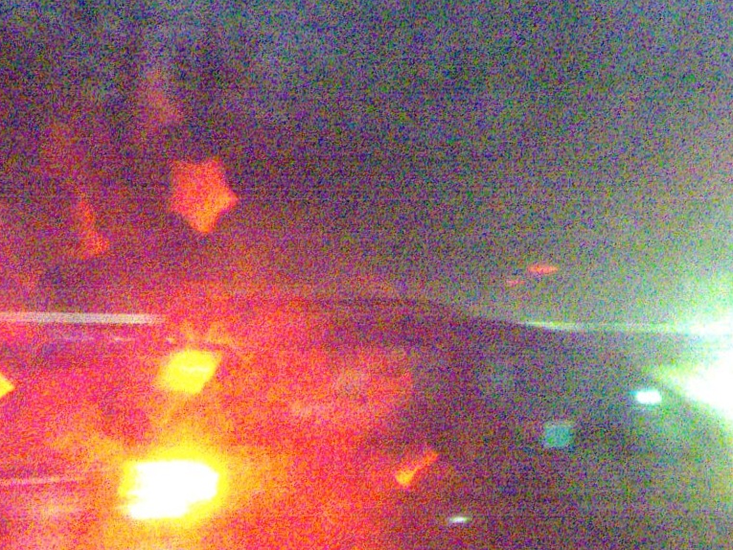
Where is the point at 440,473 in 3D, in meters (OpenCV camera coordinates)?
(0.28, 0.71, 3.48)

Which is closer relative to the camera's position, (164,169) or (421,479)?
(421,479)

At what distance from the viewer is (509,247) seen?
47.7m

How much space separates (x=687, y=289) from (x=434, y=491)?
2100 inches

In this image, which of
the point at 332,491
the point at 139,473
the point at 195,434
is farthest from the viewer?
the point at 195,434

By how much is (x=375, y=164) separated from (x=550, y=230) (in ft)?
33.2

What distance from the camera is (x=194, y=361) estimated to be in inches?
124

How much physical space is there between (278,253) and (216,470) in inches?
1533

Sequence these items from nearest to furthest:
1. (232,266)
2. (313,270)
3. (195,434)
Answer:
1. (195,434)
2. (232,266)
3. (313,270)

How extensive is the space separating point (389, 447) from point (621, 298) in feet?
39.4

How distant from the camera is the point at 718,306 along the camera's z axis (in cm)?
5019

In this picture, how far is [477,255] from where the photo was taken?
46.5 meters

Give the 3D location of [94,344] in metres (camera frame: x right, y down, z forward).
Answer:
(-0.85, 0.21, 3.03)

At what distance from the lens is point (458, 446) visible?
11.5ft

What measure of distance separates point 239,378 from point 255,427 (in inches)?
6.7

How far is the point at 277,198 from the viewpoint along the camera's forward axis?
48572 mm

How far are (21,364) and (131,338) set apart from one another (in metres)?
0.33

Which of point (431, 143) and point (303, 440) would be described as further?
point (431, 143)

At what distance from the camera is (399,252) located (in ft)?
145

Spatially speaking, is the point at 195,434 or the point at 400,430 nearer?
the point at 400,430

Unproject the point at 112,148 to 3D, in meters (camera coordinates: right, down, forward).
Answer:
(-11.34, -5.40, 43.81)

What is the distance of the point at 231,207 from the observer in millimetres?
43518

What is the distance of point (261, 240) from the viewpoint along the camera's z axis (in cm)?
4191
